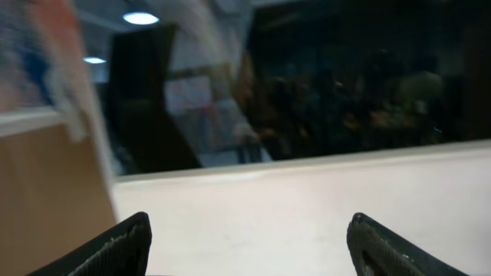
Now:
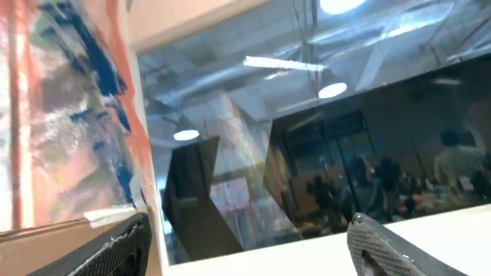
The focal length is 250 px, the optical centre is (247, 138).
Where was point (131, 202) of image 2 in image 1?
[50, 104]
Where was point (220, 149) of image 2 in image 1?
[181, 42]
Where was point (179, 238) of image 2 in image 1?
[126, 149]
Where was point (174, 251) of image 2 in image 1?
[119, 159]
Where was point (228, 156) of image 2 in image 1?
[190, 50]
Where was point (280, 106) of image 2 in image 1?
out of view
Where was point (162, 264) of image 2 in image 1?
[105, 173]
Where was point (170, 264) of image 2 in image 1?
[117, 174]
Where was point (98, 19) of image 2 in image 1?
out of view
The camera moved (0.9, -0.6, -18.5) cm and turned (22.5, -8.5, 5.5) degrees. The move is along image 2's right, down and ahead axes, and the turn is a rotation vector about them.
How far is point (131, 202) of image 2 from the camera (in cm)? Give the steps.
Match in image 1: (50, 104)
Lens distortion: small
With the camera's turn undone = (50, 104) rotated by (-22.5, 8.5, -5.5) degrees = (101, 219)
Shift in x = 101 − 131 = -30 px
Pixels from centre = 101 − 247 = -146 px
Depth = (focal length × move right − pixels from centre × move ahead) ÷ shift = (250 × 0.9 − (-146) × (-18.5)) ÷ (-30) = (225 − 2701) ÷ (-30) = -2476 ÷ (-30) = 82.5 cm
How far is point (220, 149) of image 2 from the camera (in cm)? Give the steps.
Match in image 1: (181, 42)
Lens distortion: small
With the camera's turn undone = (181, 42) rotated by (-22.5, 8.5, -5.5) degrees = (219, 150)
Shift in x = 219 − 220 = -1 px, too small to triangulate
Depth ≈ 95.0 cm
